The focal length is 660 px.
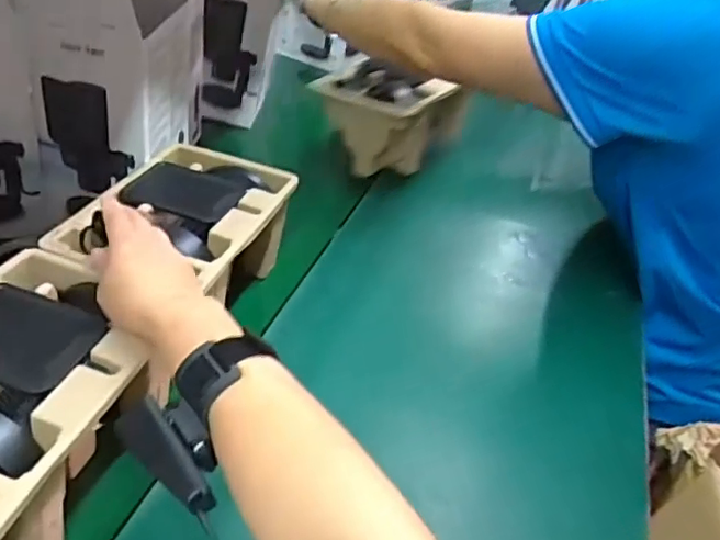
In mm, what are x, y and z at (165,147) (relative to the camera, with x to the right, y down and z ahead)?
(-205, -129, 683)

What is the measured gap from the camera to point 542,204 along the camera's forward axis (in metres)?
0.979

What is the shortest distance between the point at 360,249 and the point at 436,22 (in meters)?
0.261

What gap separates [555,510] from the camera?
547 millimetres

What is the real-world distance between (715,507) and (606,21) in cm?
45.6

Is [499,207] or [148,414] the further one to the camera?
[499,207]

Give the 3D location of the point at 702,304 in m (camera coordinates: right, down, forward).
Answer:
(0.385, 0.039, 0.774)

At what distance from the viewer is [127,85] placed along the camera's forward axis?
1.981ft

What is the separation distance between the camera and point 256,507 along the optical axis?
32.3cm

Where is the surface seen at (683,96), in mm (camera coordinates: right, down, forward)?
(316, -171, 673)

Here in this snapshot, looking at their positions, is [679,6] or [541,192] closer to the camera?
[679,6]

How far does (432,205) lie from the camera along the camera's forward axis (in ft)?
2.939

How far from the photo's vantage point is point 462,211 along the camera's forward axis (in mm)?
909

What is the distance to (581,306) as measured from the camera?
29.37 inches

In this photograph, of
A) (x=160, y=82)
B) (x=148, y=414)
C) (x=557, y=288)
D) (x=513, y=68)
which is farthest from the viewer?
(x=557, y=288)

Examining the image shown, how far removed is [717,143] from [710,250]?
0.394 feet

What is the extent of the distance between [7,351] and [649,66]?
626 mm

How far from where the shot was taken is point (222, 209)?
0.611 meters

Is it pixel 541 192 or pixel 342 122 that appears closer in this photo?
pixel 342 122

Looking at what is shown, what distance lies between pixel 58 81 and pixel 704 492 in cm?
63.9

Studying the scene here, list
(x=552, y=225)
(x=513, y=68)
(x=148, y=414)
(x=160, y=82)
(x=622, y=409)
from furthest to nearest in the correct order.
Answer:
(x=552, y=225) > (x=513, y=68) > (x=160, y=82) > (x=622, y=409) > (x=148, y=414)

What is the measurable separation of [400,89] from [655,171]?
0.343m

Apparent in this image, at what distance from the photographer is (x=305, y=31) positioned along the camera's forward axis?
4.105ft
